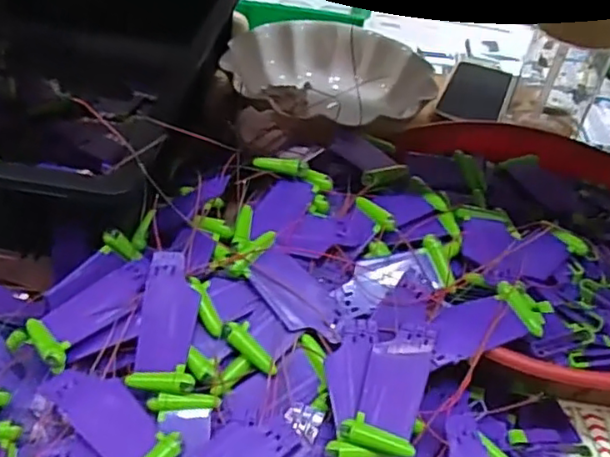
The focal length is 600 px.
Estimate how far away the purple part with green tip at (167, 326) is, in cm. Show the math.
Edge pixels: (180, 252), (151, 385)
Real span ~ 8.8 cm
Span in pixels = sqrt((180 - 151)**2 + (385 - 252)**2) = 136 px
Distance = focal length * real span / span in pixels = 600 * 8.8 / 136 = 38.8 cm
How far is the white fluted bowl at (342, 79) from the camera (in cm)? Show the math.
Edge pixels: (230, 41), (434, 99)
Real span ~ 23.2 cm
Span in pixels = sqrt((434 - 230)**2 + (99 - 41)**2) = 212 px
Distance = focal length * real span / span in pixels = 600 * 23.2 / 212 = 65.7 cm
